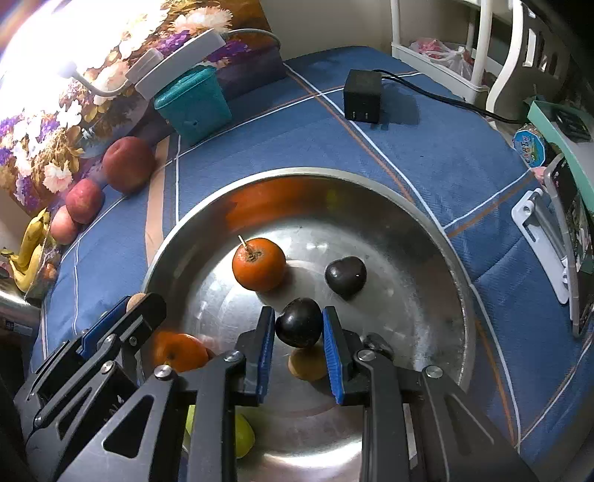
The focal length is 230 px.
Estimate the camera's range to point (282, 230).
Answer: 0.175 metres
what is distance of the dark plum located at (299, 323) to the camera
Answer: 0.110 metres
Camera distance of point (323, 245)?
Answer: 0.165 metres
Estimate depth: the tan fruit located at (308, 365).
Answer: 0.121 metres
